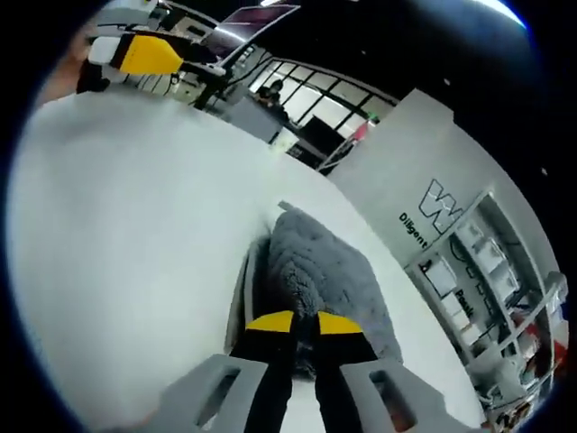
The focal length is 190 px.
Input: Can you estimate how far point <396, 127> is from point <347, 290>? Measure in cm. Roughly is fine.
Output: 284 centimeters
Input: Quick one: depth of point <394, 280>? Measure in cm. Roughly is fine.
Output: 52 centimeters
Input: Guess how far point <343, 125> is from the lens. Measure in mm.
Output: 3386 millimeters
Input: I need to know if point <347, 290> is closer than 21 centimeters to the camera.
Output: yes
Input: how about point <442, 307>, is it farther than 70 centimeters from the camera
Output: yes
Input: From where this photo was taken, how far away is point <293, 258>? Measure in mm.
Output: 159 millimeters
